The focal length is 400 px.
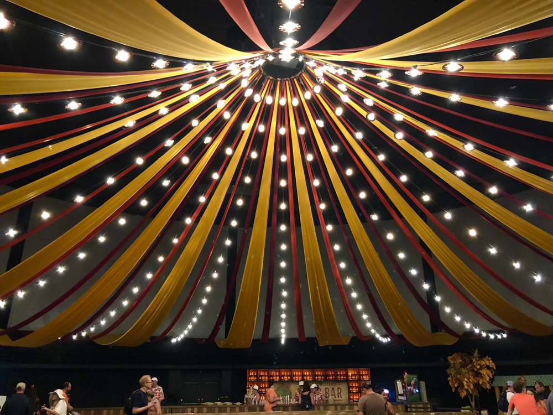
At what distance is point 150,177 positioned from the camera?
18.6 feet

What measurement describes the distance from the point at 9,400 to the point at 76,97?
3.80 metres

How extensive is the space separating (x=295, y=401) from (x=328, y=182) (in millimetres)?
5364

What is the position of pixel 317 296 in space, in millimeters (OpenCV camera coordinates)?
(698, 1504, 6777)

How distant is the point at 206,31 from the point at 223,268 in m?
6.11

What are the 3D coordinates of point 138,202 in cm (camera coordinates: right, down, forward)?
(-328, -12, 950)

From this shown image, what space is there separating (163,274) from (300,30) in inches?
267

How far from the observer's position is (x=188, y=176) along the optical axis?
6.14 meters

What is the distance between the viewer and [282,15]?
15.3 feet

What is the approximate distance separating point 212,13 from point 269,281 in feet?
13.8

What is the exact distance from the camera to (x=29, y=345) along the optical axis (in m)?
6.43

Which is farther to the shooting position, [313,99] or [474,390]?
[474,390]

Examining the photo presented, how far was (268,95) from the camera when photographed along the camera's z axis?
5324 mm

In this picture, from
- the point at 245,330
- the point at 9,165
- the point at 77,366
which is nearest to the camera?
the point at 9,165

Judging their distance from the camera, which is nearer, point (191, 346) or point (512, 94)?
point (512, 94)

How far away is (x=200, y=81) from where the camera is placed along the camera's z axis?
5.57 m

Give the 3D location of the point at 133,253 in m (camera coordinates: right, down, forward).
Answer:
(-2.23, 0.71, 6.23)

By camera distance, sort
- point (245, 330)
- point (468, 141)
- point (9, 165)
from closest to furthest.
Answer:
point (9, 165) → point (468, 141) → point (245, 330)

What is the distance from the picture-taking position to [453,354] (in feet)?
28.8

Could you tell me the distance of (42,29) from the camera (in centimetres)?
297

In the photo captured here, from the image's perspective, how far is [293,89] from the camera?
5.36 m

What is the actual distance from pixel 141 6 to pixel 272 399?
5.94 metres

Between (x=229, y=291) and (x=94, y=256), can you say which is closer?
(x=229, y=291)
